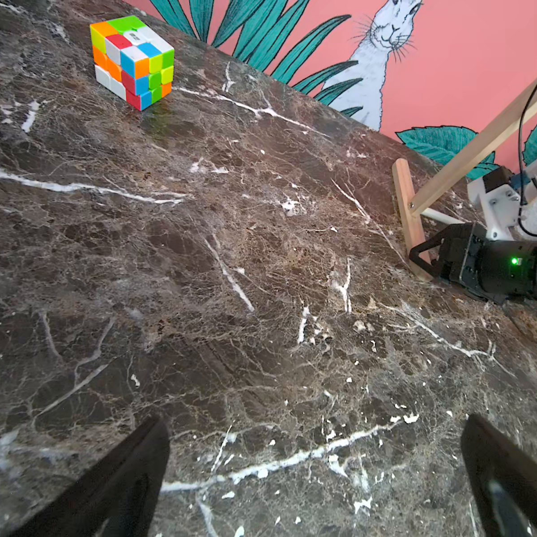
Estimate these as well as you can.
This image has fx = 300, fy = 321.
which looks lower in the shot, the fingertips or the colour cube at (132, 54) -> the fingertips
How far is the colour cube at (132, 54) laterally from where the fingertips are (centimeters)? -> left: 17.9
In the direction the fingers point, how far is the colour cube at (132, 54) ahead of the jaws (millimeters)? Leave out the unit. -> 294
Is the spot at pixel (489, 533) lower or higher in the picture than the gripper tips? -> lower
